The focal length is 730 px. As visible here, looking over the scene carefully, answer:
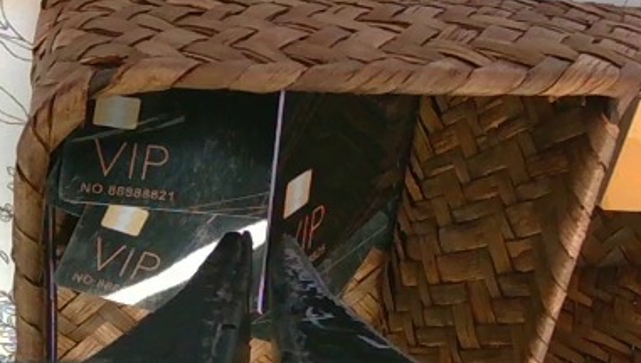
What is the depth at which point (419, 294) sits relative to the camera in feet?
0.70

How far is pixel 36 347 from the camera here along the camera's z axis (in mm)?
125

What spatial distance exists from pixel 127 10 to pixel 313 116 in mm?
65

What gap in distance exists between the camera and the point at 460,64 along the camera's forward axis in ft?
0.43

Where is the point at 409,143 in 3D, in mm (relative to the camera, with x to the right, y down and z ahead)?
(26, -11, 218)

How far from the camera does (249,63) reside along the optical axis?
119 millimetres

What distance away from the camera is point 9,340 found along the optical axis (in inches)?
8.51

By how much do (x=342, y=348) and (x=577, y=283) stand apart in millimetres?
192

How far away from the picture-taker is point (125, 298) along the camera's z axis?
8.06 inches

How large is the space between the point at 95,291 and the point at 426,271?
0.09 metres

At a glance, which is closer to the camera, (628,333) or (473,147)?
(473,147)

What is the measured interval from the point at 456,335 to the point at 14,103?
13.2cm

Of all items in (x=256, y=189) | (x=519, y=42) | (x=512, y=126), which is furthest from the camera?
(x=256, y=189)

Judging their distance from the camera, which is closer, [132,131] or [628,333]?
[132,131]

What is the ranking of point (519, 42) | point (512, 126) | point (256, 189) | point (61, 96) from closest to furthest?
point (61, 96)
point (519, 42)
point (512, 126)
point (256, 189)

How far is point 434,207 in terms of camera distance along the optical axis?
207 mm

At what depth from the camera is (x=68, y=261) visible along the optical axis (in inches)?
7.65

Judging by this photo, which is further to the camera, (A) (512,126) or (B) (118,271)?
(B) (118,271)

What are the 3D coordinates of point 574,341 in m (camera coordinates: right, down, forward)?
(0.076, 0.048, 0.225)

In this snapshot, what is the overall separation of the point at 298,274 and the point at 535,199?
0.231 ft

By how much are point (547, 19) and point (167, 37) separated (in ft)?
0.32

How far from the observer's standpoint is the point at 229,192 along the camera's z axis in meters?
0.20

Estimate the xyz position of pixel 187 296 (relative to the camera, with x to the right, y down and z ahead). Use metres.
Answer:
(-0.020, 0.017, 0.105)
